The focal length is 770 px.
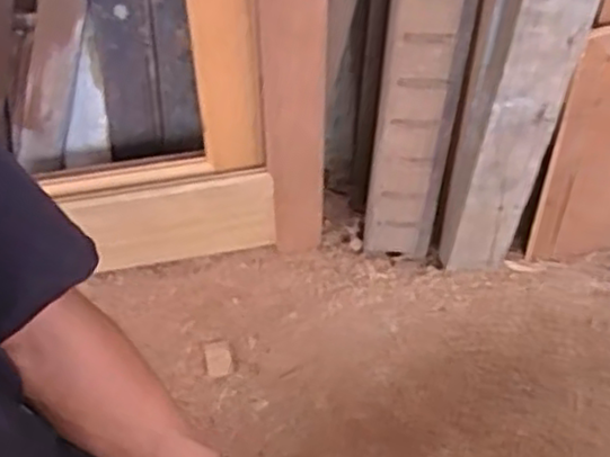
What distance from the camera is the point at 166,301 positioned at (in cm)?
151.5

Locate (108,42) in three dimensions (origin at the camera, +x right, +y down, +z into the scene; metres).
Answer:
(-0.381, -0.362, 1.477)

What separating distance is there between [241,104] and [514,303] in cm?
66.4

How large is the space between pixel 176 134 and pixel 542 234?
0.76 m

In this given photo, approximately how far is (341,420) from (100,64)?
831 millimetres

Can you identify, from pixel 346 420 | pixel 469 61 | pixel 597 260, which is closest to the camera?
pixel 469 61

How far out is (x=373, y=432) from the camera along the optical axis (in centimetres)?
139.1

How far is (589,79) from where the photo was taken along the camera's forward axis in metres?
1.23

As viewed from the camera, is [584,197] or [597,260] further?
[597,260]

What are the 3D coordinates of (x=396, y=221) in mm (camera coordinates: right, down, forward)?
(177, -14, 1493)

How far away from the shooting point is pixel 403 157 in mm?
1381

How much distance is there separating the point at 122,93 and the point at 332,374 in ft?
2.29

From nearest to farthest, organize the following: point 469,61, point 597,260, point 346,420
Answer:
point 469,61 → point 346,420 → point 597,260

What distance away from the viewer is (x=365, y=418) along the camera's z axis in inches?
55.43

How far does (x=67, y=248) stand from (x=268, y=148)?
3.346 ft

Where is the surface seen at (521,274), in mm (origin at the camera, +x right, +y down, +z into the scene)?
(431, 91, 1539)

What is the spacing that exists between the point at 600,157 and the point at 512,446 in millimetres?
546

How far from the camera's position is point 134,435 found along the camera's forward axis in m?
0.52

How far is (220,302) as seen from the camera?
1522 millimetres

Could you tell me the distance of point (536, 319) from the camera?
152.0 centimetres

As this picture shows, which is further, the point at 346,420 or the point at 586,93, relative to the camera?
the point at 346,420

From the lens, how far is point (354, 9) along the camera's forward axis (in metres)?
1.47
